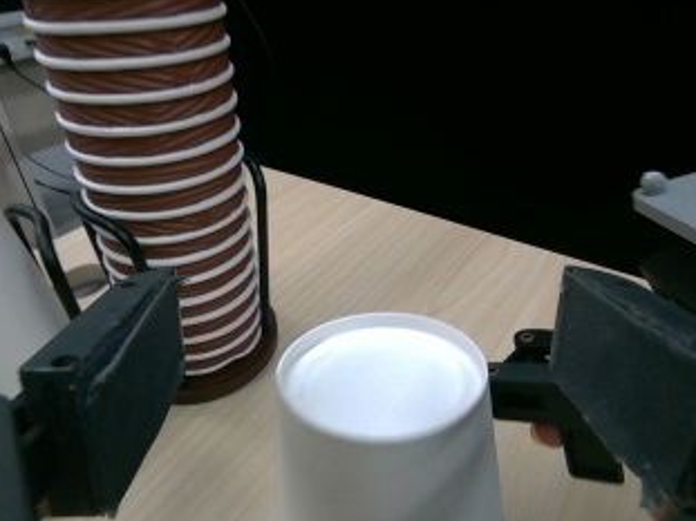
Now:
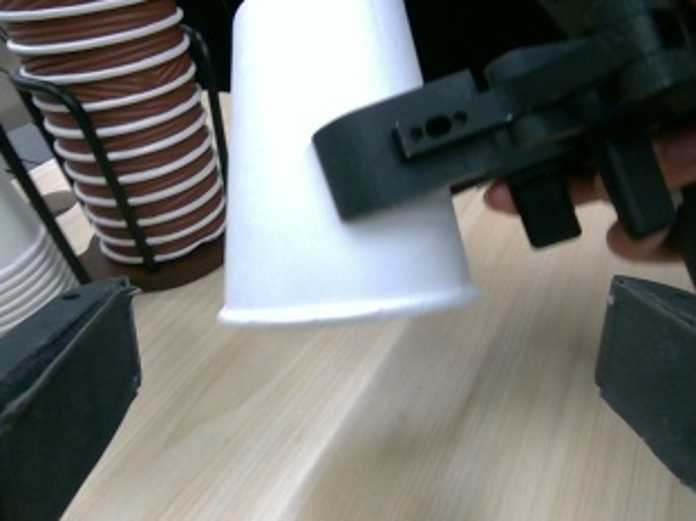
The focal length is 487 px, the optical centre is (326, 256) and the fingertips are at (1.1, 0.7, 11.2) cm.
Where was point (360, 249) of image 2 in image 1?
out of view
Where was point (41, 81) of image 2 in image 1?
[101, 216]
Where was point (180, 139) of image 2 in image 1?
[226, 269]
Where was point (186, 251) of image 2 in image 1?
[218, 367]
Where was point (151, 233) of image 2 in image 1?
[187, 351]
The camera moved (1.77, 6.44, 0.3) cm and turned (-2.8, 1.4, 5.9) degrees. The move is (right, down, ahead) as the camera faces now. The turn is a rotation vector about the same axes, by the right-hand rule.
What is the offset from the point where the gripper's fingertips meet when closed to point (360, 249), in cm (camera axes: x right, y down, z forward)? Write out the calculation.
In image 1: out of view, so can't triangulate
Estimated depth ≈ 11.6 cm
Right of the camera = (x - centre x) · depth / focal length = (360 - 326) · 11.6 / 487 = 0.8 cm
Down from the camera = (y - centre y) · depth / focal length = (249 - 256) · 11.6 / 487 = -0.2 cm
From the fingertips = (right, down, depth) - fingertips = (0.8, -0.2, 11.6) - (1.1, 0.7, 11.2) = (-0.3, -0.9, 0.4) cm
If I closed now, would that point be between the fingertips? maybe
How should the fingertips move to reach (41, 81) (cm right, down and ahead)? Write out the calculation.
In image 1: (101, 216)
Lens distortion: small
With the camera's turn undone = (101, 216) rotated by (2.8, -1.4, -5.9) degrees = (81, 216)
Shift in y = 216 - 81 = 135 px
Pixels from centre = 216 - 256 = -40 px
Depth = (focal length · move down - pixels from centre · move ahead) / shift = (487 · 6.44 - (-40) · 0.3) / 135 = (3136.28 - (-12)) / 135 = 3148.28 / 135 = 23.3 cm
Right of the camera ≈ -13.8 cm
Down from the camera ≈ -8.5 cm
From the fingertips = (right, down, depth) - fingertips = (-13.8, -8.5, 23.3) - (1.1, 0.7, 11.2) = (-14.9, -9.2, 12.1) cm
If I closed now, would that point be between the fingertips? no
